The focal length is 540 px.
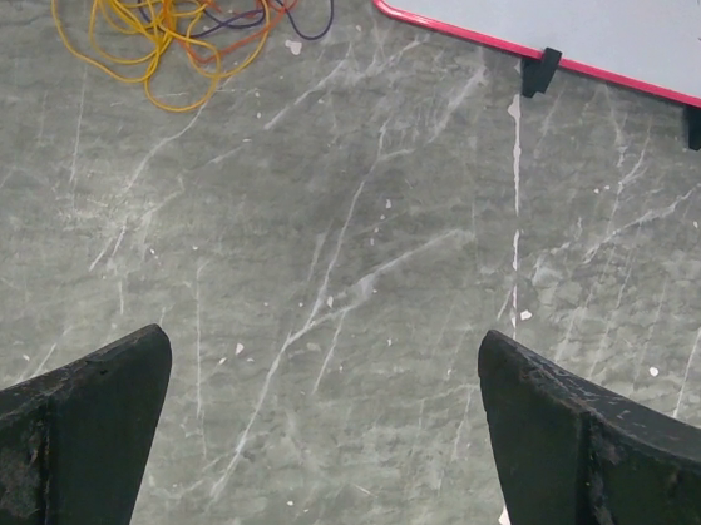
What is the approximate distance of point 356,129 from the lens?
396 millimetres

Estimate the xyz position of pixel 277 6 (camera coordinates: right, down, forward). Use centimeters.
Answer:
(-5.4, -18.9, 40.2)

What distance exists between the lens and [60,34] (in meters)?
0.353

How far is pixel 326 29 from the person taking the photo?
1.334 feet

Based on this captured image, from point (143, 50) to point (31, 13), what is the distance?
0.249 ft

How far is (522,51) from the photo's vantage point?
0.414m

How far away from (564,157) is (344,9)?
20.6cm

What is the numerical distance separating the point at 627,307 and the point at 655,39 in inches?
7.95

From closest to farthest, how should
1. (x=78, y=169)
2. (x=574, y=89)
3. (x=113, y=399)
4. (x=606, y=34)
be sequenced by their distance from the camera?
(x=113, y=399), (x=78, y=169), (x=606, y=34), (x=574, y=89)

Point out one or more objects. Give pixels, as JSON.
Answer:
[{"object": "cables", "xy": [179, 11]}]

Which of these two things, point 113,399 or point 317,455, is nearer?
point 113,399

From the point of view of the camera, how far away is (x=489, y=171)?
413 mm

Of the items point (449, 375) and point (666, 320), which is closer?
point (449, 375)

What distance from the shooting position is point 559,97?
441 millimetres

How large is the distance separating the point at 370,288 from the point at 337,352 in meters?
0.049

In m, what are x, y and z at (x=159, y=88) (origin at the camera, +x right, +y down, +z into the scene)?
(-0.131, -0.119, 0.371)

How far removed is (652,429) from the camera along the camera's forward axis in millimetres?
81

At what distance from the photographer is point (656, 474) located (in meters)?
0.065
